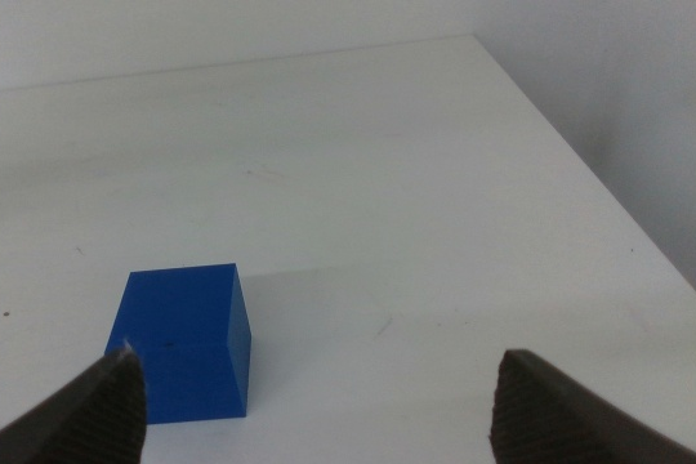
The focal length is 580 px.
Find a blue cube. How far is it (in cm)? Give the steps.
Location: (182, 324)
Opposite edges: (172, 269), (184, 420)
Apparent size = sqrt((184 - 172)^2 + (420 - 269)^2) = 151 px
True size: about 7.0 cm
Distance from the camera = focal length * true size / apparent size = 580 * 7.0 / 151 = 26.9 cm
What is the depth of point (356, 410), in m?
0.268
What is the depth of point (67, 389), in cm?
9.4
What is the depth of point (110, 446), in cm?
9.7
